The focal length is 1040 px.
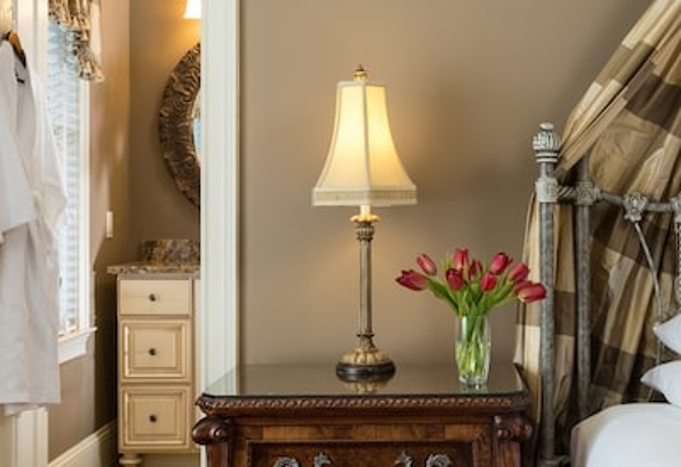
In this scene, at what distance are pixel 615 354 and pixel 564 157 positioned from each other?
55cm

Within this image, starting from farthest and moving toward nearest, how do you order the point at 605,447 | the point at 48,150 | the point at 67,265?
the point at 67,265
the point at 48,150
the point at 605,447

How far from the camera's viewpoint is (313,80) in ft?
9.40

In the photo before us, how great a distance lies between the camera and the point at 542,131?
2.55 m

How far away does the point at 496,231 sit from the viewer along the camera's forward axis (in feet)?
9.30

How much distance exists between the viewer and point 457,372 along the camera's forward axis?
104 inches

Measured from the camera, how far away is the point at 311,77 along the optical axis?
2.87m

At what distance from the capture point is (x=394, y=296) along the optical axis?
9.41 feet

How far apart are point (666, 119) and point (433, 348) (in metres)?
0.88

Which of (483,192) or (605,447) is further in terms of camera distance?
(483,192)

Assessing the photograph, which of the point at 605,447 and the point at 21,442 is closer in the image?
the point at 605,447

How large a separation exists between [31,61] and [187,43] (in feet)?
5.30

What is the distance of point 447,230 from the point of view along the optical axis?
285cm

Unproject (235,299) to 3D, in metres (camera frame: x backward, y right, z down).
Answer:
(-2.87, -0.29, 0.18)

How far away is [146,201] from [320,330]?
270 cm

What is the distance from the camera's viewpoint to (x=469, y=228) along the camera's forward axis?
2.84m

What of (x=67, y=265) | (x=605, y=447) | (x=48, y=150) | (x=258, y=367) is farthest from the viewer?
(x=67, y=265)

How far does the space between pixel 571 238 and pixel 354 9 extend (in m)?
0.87

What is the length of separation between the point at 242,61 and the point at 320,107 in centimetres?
25

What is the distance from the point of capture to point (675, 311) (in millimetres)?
2678

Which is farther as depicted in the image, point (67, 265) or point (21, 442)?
point (67, 265)

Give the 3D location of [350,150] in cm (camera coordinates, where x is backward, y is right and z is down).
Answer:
(-259, 3, -21)

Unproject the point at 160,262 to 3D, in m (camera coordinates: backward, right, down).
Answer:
(-5.30, -0.90, 0.14)
